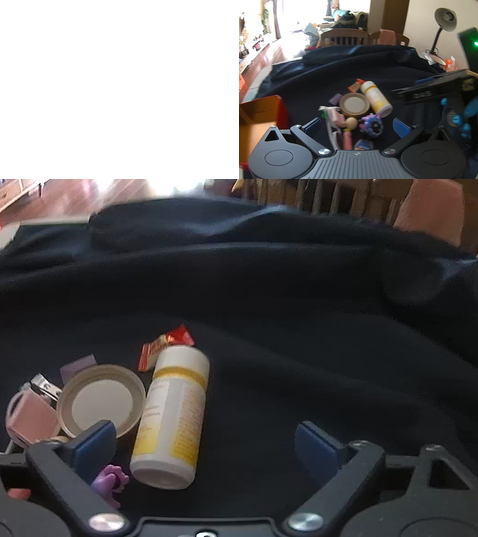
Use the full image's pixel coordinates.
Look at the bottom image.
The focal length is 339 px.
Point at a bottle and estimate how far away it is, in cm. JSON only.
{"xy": [172, 418], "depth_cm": 22.1}
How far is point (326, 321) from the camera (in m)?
0.328
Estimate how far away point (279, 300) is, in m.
0.350
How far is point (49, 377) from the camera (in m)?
0.302
